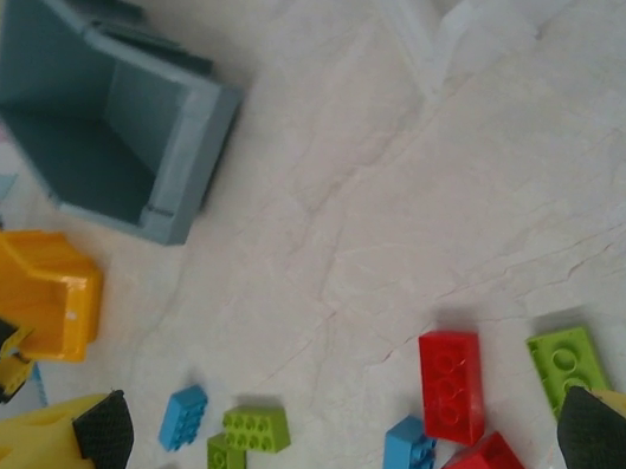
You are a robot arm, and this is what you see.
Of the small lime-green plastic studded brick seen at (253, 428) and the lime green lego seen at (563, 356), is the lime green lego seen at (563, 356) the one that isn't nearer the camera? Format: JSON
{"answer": "no"}

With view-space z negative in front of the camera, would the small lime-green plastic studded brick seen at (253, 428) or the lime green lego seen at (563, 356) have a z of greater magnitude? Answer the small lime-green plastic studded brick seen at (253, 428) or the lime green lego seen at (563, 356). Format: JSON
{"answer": "the small lime-green plastic studded brick"}

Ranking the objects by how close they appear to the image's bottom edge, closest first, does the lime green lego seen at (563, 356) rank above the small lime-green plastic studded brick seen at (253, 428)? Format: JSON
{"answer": "no"}

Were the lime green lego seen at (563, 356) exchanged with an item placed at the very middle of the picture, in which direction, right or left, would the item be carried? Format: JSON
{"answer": "right"}

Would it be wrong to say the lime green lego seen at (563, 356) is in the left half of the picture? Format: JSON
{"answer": "yes"}

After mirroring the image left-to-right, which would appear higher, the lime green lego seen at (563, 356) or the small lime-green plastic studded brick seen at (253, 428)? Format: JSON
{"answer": "the lime green lego"}

